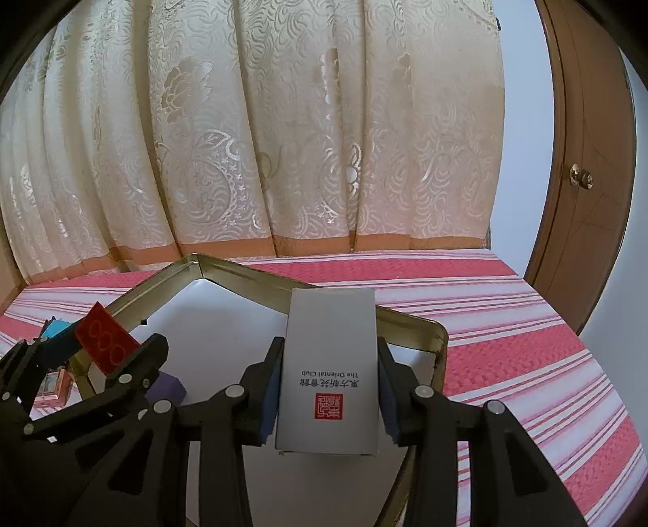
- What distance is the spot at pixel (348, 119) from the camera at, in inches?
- Looks like 10.4 inches.
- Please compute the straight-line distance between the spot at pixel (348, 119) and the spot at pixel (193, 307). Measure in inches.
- My estimate is 11.5 inches.
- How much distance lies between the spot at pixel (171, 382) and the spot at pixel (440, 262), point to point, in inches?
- That's roughly 14.7 inches.
